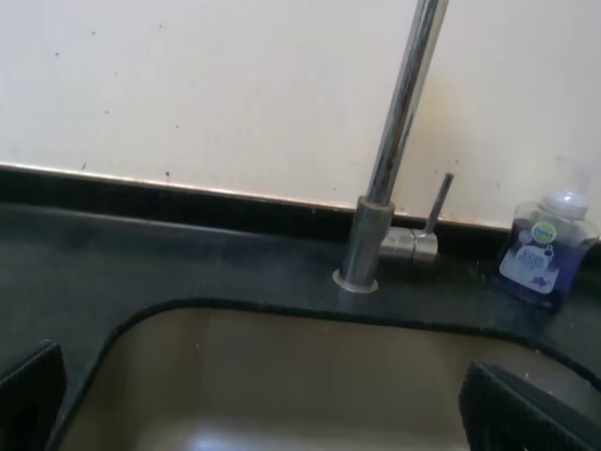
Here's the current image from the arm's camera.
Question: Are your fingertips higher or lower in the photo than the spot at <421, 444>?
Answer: higher

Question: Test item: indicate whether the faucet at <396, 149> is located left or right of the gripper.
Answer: right

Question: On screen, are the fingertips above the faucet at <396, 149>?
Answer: no

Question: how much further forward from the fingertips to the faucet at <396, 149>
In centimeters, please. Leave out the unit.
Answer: 29.5

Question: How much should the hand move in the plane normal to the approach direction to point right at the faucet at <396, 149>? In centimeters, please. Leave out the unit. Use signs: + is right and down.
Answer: 11.7, 4.0

